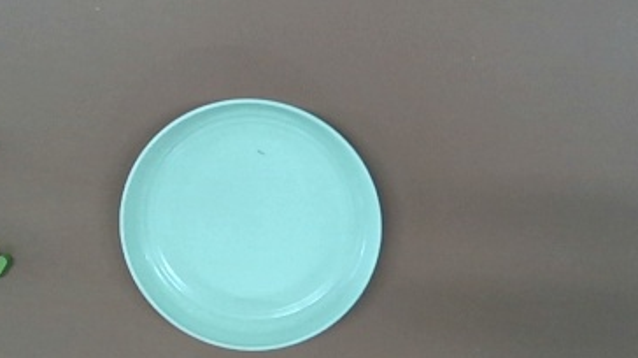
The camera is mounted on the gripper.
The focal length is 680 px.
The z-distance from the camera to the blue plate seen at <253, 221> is 53.4 centimetres.
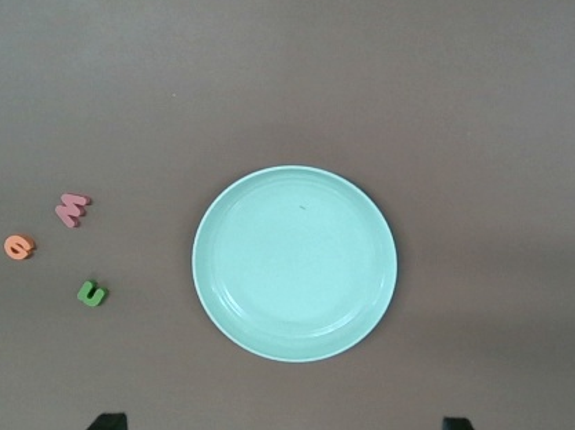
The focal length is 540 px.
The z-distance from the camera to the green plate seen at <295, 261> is 53.8 centimetres.
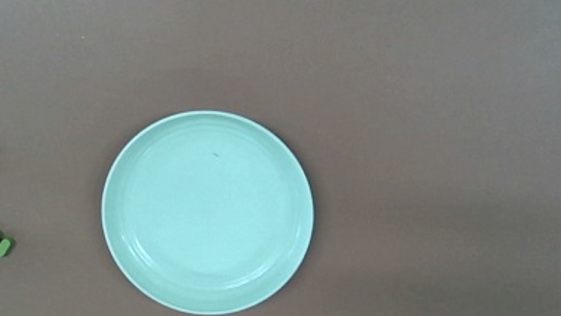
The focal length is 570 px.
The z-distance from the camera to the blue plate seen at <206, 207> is 55.0 centimetres.
